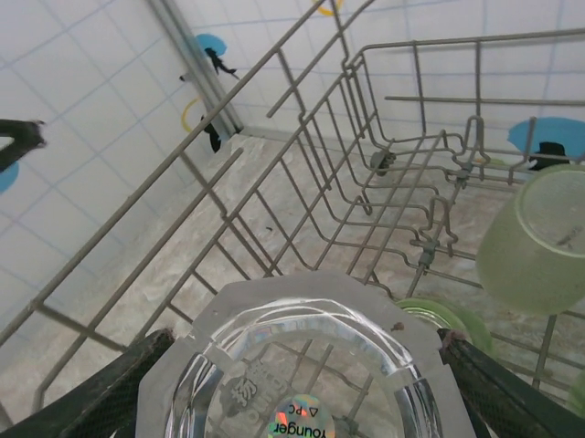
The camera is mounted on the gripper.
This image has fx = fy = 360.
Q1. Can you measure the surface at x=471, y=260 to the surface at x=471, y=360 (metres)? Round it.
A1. 0.33 metres

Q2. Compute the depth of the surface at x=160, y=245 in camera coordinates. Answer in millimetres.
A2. 237 millimetres

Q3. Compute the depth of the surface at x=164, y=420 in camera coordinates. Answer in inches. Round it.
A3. 3 inches

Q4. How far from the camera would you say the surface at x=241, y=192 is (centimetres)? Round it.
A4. 58 centimetres

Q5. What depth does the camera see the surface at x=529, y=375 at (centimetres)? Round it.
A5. 28 centimetres

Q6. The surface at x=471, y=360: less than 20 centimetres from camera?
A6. yes

